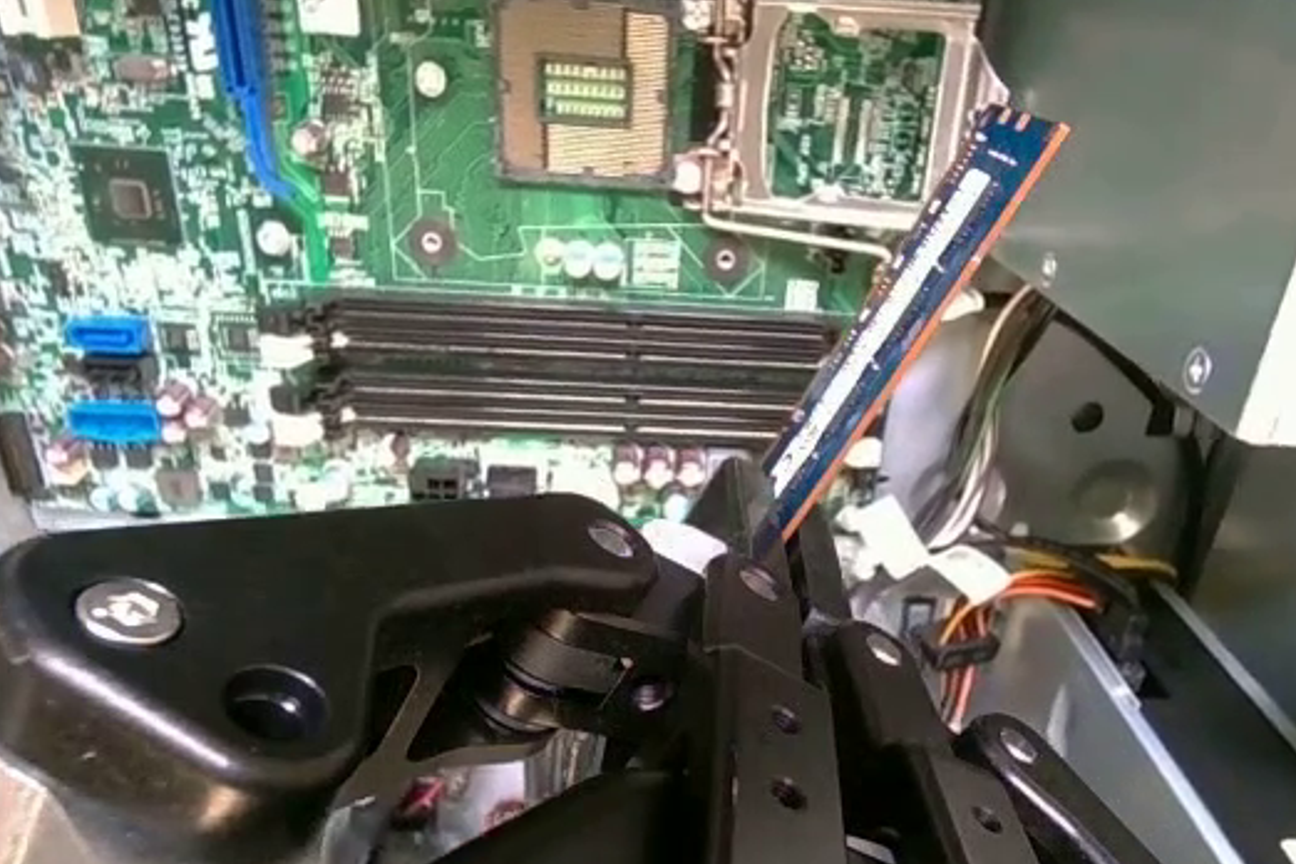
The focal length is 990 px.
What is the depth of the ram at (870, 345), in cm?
13.6
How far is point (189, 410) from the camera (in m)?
0.263
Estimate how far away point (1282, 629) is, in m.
0.265
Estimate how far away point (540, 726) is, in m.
0.106
